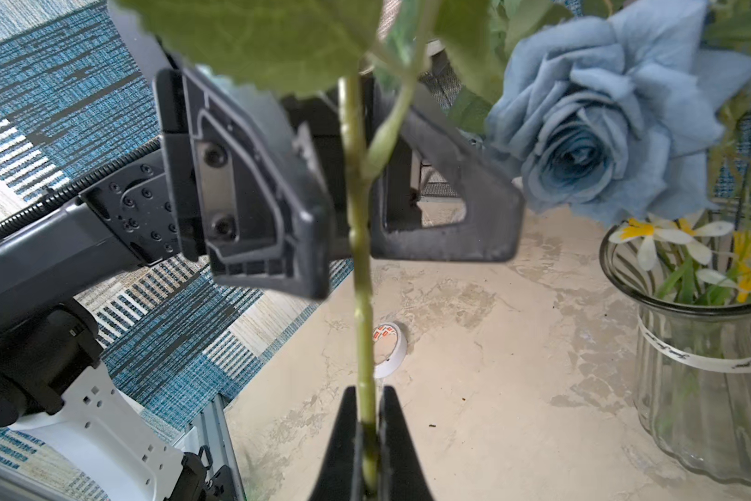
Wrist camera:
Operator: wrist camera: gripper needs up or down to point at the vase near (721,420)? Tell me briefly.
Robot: Direction: down.
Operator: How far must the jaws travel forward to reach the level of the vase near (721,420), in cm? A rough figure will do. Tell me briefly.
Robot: 9 cm.
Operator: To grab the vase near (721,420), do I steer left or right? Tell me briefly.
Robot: I'm going with right.
